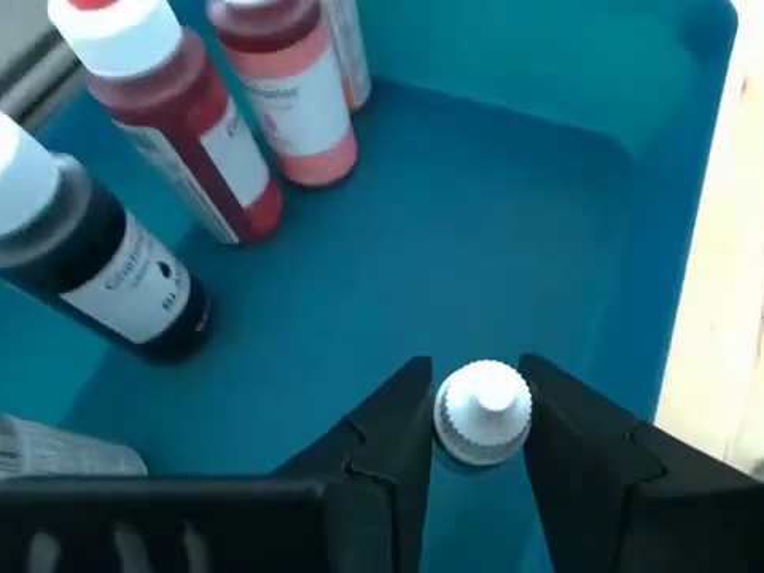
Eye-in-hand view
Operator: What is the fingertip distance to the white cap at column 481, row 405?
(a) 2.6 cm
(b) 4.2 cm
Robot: a
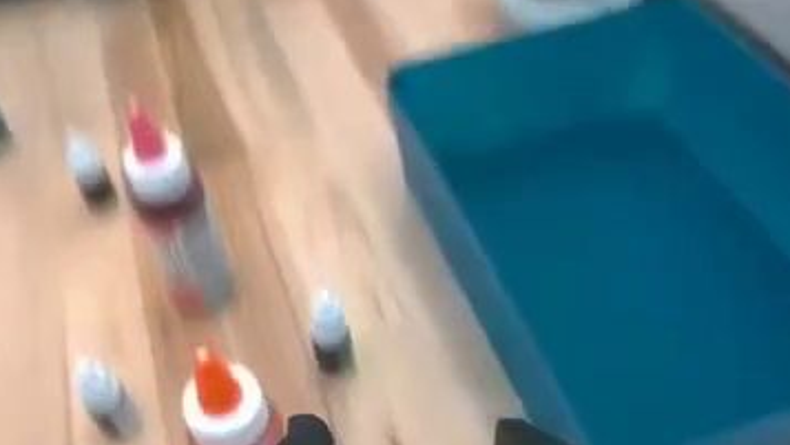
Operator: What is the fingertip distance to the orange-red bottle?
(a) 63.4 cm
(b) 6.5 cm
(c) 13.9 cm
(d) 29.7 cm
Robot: c
